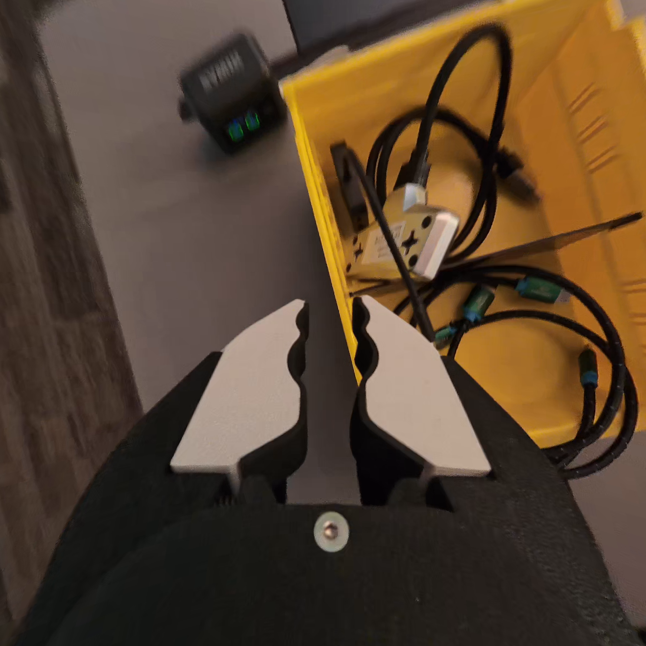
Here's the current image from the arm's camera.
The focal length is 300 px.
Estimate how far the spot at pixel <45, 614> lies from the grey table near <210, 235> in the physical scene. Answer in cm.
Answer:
roughly 31 centimetres
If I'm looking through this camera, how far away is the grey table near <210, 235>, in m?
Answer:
I'd say 0.32 metres.
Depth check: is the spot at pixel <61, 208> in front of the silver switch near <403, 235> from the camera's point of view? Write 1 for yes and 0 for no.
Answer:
0
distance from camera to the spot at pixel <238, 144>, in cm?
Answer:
The spot at pixel <238, 144> sits about 30 centimetres away.
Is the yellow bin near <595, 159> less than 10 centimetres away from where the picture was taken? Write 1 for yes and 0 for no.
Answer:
0
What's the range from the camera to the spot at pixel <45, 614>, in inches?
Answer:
2 inches.
